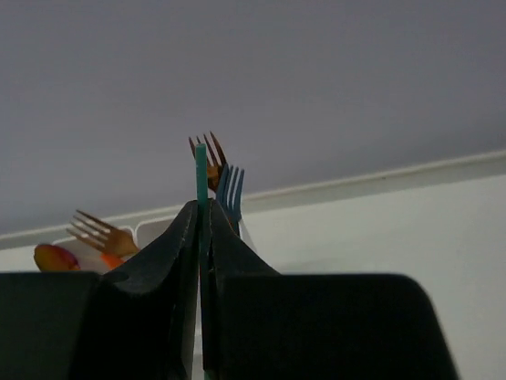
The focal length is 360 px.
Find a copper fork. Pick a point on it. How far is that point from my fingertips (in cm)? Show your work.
Where the fingertips would meet: at (203, 210), depth ≈ 14.9 cm
Copper fork: at (106, 240), depth ≈ 30.2 cm
Ahead = object depth - fingertip depth = 30.2 - 14.9 = 15.3 cm
Right of the fingertips ≈ -8.7 cm
Down from the fingertips ≈ 4.6 cm
Total distance = √(ahead² + right² + down²) = √(15.3² + (-8.7)² + 4.6²) = 18.2 cm
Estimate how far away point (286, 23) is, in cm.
30.6
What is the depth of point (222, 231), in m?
0.107
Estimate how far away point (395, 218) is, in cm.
38.4
